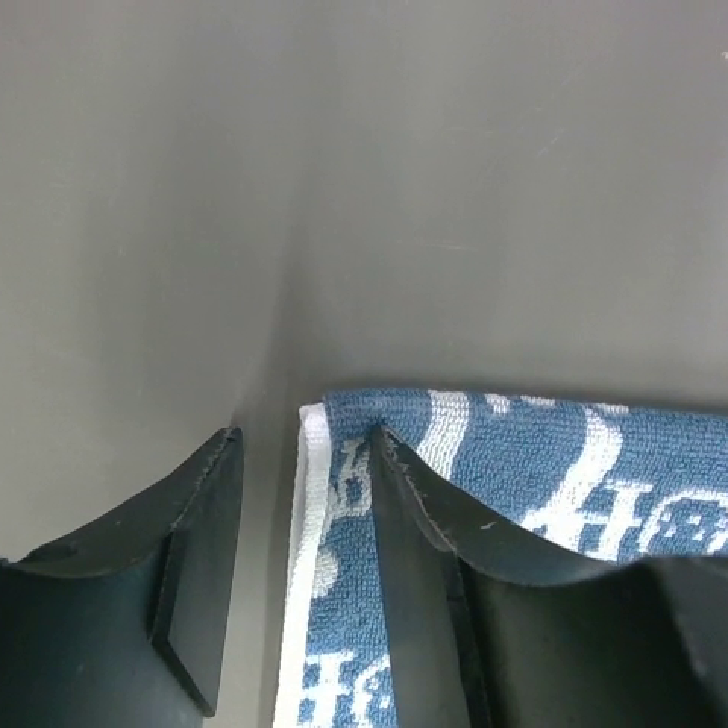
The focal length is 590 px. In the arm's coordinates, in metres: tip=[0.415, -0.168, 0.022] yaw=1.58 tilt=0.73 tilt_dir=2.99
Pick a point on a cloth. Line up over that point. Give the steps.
Cloth: pixel (615, 481)
Going straight down, the gripper lands at: (304, 441)
Gap right in the image ≈ 0.081 m
Gap up in the image ≈ -0.012 m
Image right, in the arm's axes = (cos(yaw), sin(yaw)) = (cos(1.58), sin(1.58)) = (-0.009, 1.000)
Image up, in the arm's axes = (-sin(yaw), cos(yaw)) = (-1.000, -0.009)
Move = gap right * image right + gap up * image up = 0.081 * (-0.009, 1.000) + (-0.012) * (-1.000, -0.009) = (0.011, 0.081) m
New position = tip + move = (0.415, -0.168) + (0.011, 0.081) = (0.426, -0.087) m
Distance to move = sqrt(0.011^2 + 0.081^2) = 0.082 m
Lined up already (within 0.02 m)? 0.082 >= 0.02, so no
